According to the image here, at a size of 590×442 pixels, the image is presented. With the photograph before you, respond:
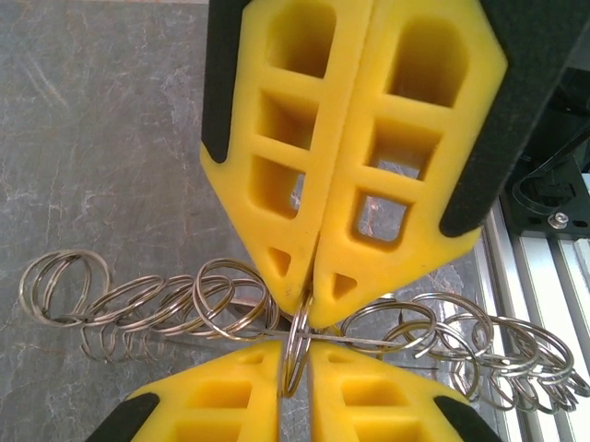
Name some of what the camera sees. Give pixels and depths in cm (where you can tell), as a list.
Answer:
- keyring (139, 305)
- table (111, 166): 34.8 cm

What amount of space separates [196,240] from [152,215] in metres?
0.050

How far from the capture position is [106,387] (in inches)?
9.47

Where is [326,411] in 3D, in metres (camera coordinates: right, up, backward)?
(0.006, -0.032, -0.060)

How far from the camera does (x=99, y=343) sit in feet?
0.838

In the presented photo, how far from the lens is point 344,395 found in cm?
6.8

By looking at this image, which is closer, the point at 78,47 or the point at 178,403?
the point at 178,403

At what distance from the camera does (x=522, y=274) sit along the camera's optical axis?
27.8 cm

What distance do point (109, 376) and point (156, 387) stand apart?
21.5 cm

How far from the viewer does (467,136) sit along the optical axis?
0.053 m

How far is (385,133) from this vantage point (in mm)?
62

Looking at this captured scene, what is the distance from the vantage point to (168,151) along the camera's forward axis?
0.357 m

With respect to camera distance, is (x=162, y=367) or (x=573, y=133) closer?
(x=162, y=367)

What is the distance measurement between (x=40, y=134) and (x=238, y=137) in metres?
0.406

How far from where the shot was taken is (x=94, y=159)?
35.3 cm

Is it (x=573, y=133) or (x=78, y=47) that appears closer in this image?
(x=573, y=133)

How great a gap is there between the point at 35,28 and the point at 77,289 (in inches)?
16.73

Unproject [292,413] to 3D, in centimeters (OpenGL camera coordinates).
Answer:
(0.1, -12.2, -22.9)
